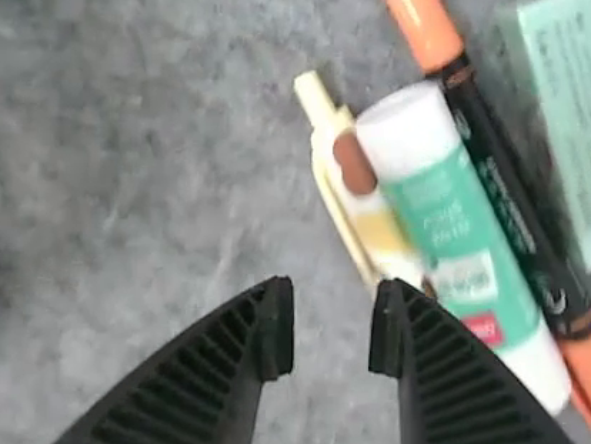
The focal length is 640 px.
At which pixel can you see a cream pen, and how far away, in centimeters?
(337, 173), 14.9 centimeters

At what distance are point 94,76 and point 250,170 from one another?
4.1cm

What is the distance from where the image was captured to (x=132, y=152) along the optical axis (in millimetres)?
156

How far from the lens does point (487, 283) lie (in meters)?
0.143

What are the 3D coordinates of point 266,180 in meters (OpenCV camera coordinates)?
(-0.007, -0.010, 0.157)

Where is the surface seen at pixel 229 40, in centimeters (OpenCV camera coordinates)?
(-1.5, -4.1, 14.7)

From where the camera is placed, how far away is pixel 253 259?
163 mm

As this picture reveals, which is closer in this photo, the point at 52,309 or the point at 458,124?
the point at 458,124

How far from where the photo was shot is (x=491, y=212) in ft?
0.473

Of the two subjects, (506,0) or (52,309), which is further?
(52,309)

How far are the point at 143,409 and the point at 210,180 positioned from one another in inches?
2.80

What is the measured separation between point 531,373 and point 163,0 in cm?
12.0

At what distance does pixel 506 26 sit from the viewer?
0.141 meters

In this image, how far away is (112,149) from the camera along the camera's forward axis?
156mm

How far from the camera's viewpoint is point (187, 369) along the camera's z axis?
106 millimetres

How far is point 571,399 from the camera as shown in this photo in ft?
0.533

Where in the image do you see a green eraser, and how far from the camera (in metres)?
[577, 130], 0.138 metres

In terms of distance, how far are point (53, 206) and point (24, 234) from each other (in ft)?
0.034

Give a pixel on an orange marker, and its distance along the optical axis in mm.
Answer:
(506,202), 145 mm

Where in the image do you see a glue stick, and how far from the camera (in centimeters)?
(456, 239), 14.1 centimeters
